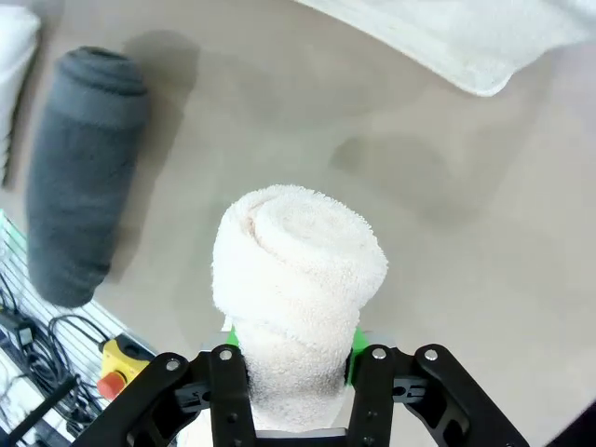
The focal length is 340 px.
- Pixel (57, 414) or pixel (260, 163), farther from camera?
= pixel (57, 414)
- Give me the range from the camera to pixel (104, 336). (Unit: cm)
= 50.0
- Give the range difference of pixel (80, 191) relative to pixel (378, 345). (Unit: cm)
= 7.9
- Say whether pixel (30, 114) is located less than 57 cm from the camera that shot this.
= Yes.
